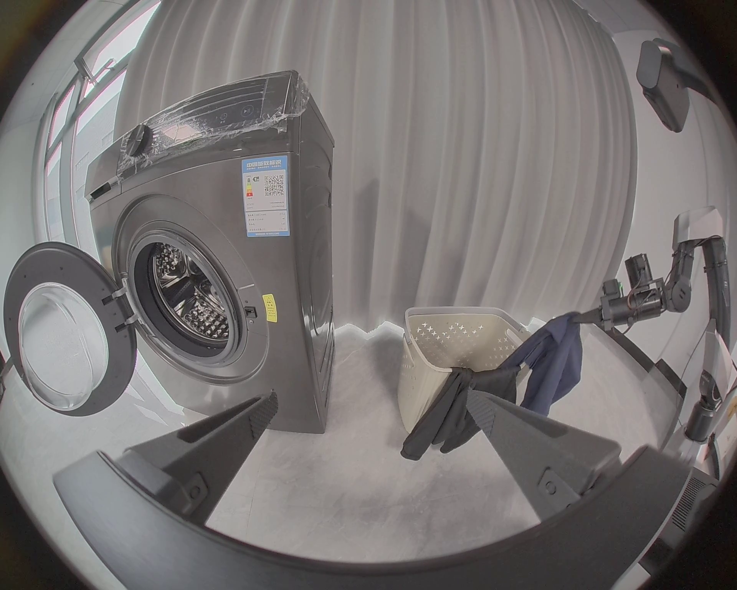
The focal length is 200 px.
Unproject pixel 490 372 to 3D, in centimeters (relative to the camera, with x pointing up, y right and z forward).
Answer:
(-18.2, 28.8, 40.5)

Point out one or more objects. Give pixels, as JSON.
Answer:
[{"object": "framed window", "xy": [77, 100]}]

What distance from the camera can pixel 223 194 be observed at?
0.230 metres

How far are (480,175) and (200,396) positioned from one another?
1.281 m

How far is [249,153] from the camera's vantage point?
20.8 centimetres

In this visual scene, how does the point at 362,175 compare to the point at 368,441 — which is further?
the point at 362,175

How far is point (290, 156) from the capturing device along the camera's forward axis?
21.9 cm

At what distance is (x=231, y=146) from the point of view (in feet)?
0.652

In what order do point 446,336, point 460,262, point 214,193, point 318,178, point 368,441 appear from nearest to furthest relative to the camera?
point 214,193
point 318,178
point 368,441
point 446,336
point 460,262

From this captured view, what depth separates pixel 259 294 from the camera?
309mm

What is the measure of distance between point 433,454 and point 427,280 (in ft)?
2.265

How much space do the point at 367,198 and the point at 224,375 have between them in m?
0.761

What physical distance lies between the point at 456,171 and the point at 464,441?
38.73 inches

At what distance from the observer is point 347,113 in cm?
60.1

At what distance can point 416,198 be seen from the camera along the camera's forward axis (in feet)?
2.548

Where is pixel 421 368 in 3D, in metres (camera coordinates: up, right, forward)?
(-0.167, 0.120, 0.427)

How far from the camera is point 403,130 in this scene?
650mm

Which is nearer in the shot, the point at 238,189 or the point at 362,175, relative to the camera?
the point at 238,189
